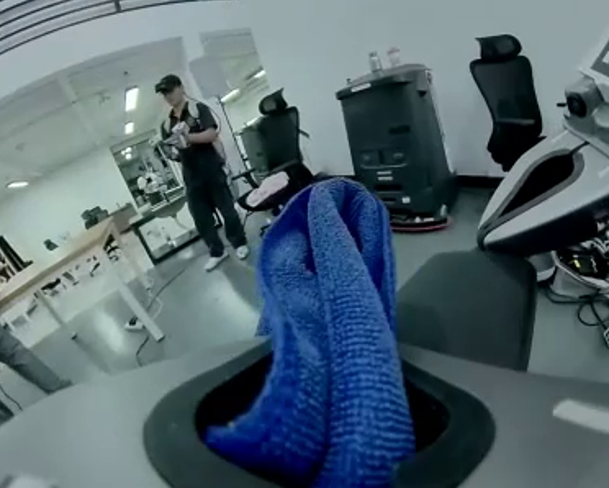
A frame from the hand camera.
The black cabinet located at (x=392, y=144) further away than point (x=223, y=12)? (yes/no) No
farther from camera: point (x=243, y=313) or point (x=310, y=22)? Point (x=310, y=22)
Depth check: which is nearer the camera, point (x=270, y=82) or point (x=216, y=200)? Point (x=216, y=200)
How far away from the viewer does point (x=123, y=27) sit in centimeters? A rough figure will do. Roughly 178 centimetres
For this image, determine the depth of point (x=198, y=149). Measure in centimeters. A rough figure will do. Roughly 174 centimetres
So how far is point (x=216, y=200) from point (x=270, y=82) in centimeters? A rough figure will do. Roughly 204 centimetres
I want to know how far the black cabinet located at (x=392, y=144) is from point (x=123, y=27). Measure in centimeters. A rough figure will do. Roughly 316 centimetres
